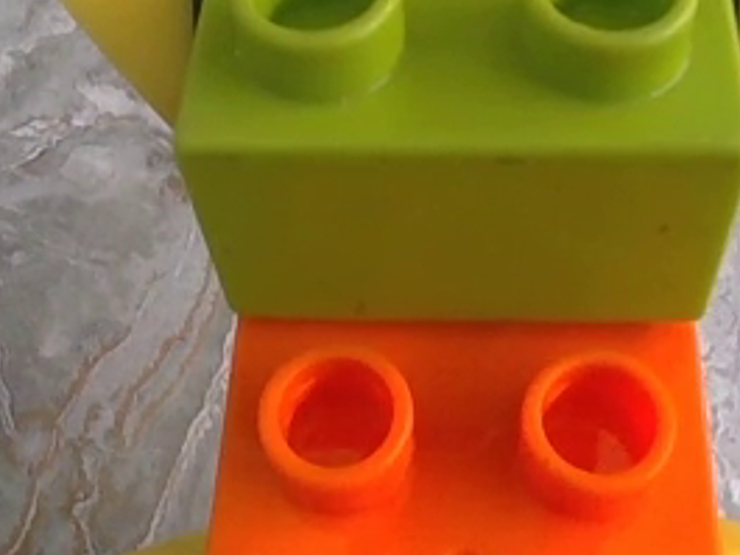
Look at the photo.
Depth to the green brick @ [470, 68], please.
Roughly 61 millimetres.

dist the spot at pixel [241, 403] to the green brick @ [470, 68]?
Roughly 27 millimetres.

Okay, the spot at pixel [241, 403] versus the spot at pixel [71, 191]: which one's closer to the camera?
The spot at pixel [241, 403].

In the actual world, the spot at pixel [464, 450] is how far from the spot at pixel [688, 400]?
Roughly 15 millimetres.

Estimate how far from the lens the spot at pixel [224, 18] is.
Roughly 64 millimetres.

